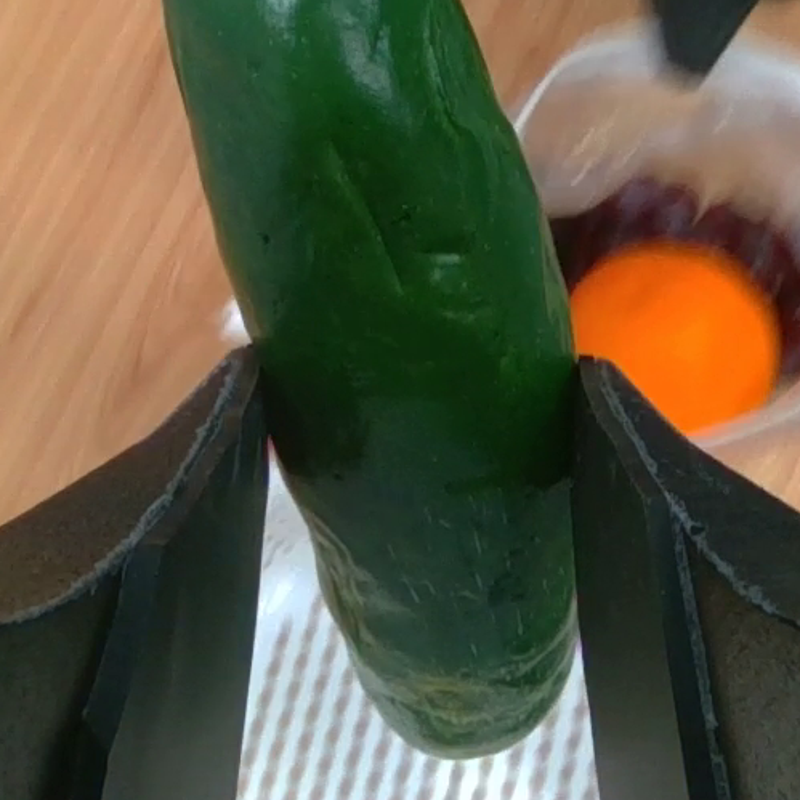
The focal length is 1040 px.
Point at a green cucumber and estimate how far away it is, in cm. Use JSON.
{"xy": [385, 241], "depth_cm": 11.8}
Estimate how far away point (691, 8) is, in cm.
28.4
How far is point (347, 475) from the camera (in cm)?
14.1
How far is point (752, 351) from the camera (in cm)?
36.2
